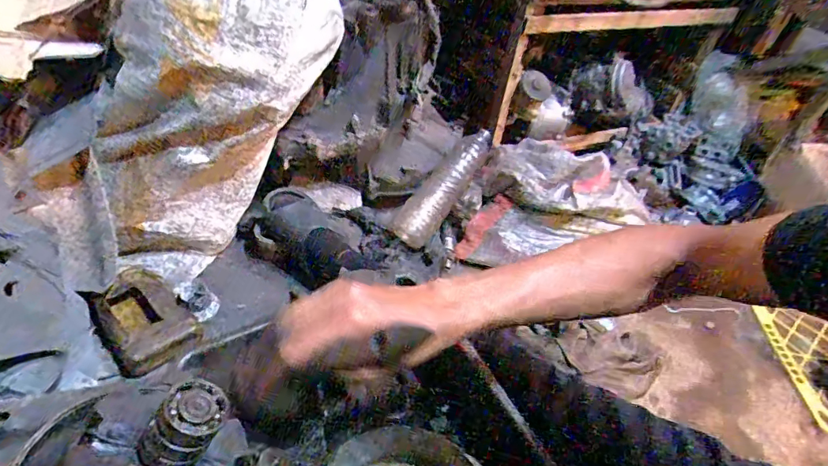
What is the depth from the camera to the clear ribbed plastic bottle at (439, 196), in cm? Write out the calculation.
Edges: (489, 131), (400, 240)
True span parallel to the image plane ≈ 31.4 cm
Apparent span = sqrt((489 - 400)^2 + (240 - 131)^2) = 141 px
Focal length ≈ 460 px
Distance = focal length * true span / apparent span = 460 * 31.4 / 141 = 102.4 cm
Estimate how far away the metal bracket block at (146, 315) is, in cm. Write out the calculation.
Edges: (118, 274), (169, 360)
True span parallel to the image plane ≈ 17.6 cm
Apparent span = sqrt((169 - 118)^2 + (360 - 274)^2) = 100 px
Distance = focal length * true span / apparent span = 460 * 17.6 / 100 = 81.0 cm
